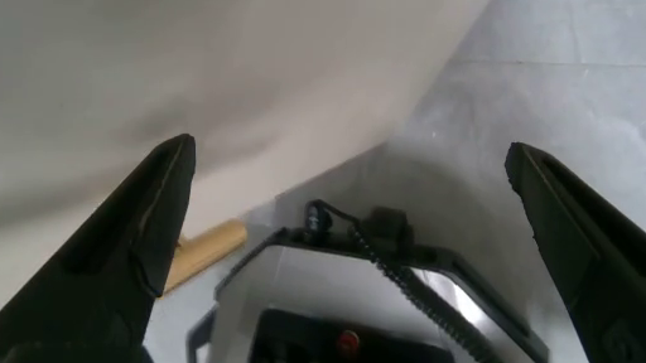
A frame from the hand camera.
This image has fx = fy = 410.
Q1. Distance from camera to pixel (475, 140): does it exceed 100 centimetres?
A1. no

Q2. Tell me which of pixel (515, 102) and pixel (264, 218) is more distant from the lens.
A2. pixel (264, 218)

Q3. Quick one: depth of pixel (557, 23)? [cm]
A3. ~56.2 centimetres

Q4. What's the camera depth reading for pixel (525, 349)? [cm]
A4. ~47.7 centimetres

Q5. Camera-to-pixel (237, 277) range? [cm]
A5. ~59.5 centimetres

Q6. Kindly provide the distance between pixel (575, 25) and pixel (525, 349). [cm]
A6. ~42.7 centimetres

Q7. In three-dimensional space, how far apart are pixel (557, 23) and pixel (475, 140)? [cm]
A7. ~20.2 centimetres

